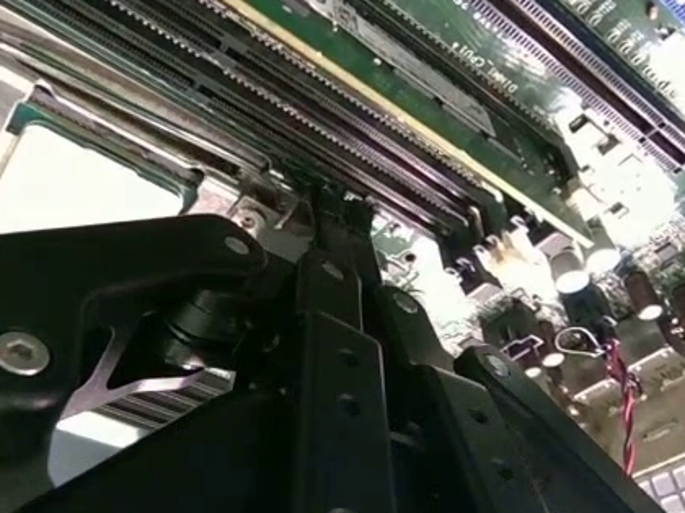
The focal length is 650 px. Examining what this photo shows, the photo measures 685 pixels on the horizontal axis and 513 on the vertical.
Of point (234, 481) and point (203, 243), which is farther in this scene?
point (203, 243)

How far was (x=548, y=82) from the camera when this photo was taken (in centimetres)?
13.8

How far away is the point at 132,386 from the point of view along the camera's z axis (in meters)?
0.102

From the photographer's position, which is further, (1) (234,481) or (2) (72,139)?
(2) (72,139)

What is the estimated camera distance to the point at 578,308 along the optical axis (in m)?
0.181

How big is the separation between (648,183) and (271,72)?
0.094 metres

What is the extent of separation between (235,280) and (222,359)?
0.015 meters

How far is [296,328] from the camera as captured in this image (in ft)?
0.324

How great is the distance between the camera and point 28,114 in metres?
0.129

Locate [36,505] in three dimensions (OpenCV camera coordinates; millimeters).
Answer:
(-30, 24, 60)

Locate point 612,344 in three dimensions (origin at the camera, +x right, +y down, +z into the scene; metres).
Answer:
(0.069, 0.023, 0.173)

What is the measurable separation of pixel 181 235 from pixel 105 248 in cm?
1.6

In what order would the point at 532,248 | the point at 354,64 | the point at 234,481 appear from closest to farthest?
1. the point at 234,481
2. the point at 354,64
3. the point at 532,248

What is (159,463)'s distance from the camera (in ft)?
0.232

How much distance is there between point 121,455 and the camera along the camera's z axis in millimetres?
71

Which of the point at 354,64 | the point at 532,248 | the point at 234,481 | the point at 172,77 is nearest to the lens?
the point at 234,481

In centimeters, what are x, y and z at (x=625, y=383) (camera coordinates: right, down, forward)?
(7.1, 3.2, 17.0)

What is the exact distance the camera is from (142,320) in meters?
0.106

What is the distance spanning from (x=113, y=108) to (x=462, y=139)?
0.072 m

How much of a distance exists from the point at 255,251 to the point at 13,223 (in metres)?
0.070

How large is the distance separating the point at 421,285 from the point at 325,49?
0.096 meters

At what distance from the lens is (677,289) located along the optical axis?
0.186m

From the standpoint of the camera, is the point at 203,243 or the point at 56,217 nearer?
the point at 203,243
